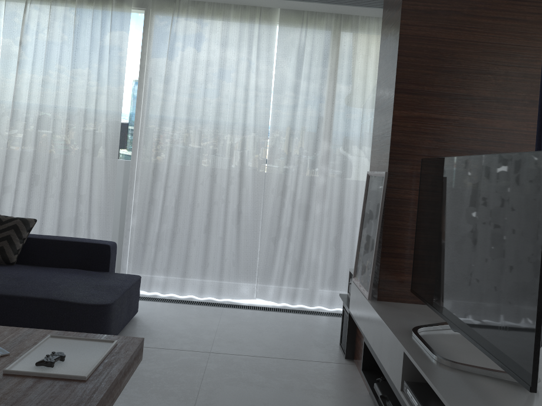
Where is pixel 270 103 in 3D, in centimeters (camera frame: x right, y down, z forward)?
(0, -86, 446)

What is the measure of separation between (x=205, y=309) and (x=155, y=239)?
0.77 m

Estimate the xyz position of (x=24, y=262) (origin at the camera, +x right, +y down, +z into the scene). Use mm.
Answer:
(-1835, 438, 3922)

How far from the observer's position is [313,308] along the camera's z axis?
457 centimetres

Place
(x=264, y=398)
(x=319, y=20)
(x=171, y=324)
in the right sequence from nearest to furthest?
(x=264, y=398) < (x=171, y=324) < (x=319, y=20)

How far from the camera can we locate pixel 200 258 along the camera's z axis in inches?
180

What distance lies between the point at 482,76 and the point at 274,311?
8.18 ft

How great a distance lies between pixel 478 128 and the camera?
9.25 ft

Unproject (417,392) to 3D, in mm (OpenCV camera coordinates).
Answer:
(545, 703, 2002)

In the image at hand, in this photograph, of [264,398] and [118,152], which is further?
[118,152]

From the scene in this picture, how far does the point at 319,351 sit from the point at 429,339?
135 cm

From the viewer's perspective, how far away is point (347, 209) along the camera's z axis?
4.56 m

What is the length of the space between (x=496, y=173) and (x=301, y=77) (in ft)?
9.35

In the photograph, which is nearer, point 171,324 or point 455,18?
point 455,18

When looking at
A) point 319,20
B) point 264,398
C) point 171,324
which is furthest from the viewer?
point 319,20

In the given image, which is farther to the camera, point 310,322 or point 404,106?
point 310,322

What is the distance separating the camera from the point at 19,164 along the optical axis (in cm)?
451

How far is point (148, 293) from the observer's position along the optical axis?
457 cm

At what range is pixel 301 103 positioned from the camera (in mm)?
4499

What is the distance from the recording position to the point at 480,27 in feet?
9.13

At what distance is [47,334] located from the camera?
238cm

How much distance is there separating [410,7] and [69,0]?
123 inches

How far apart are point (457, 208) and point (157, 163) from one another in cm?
287
